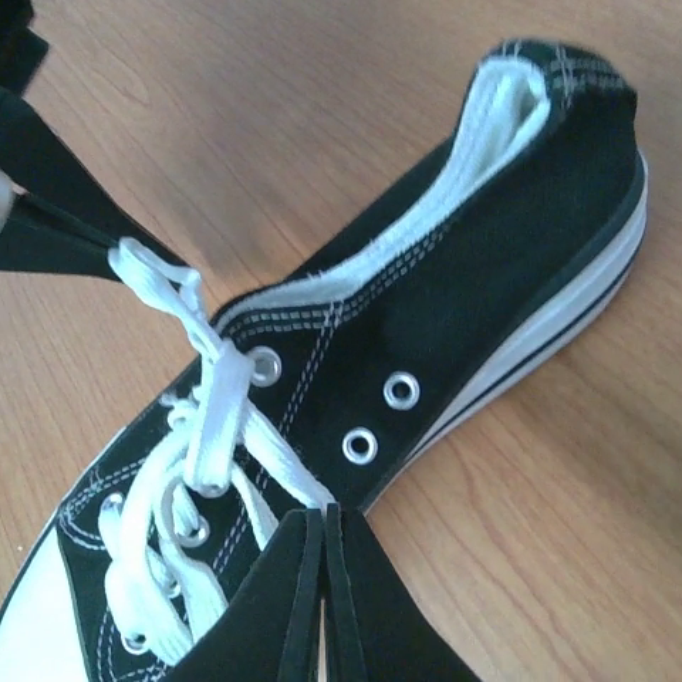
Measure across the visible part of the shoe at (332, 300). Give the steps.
Real size ≈ 22.1 cm
Endpoints: (31, 550), (613, 68)
Size in pixels = √((613 − 31)² + (550 − 68)²) = 756 px
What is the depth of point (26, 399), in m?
0.27
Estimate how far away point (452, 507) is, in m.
0.16
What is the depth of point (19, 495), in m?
0.25
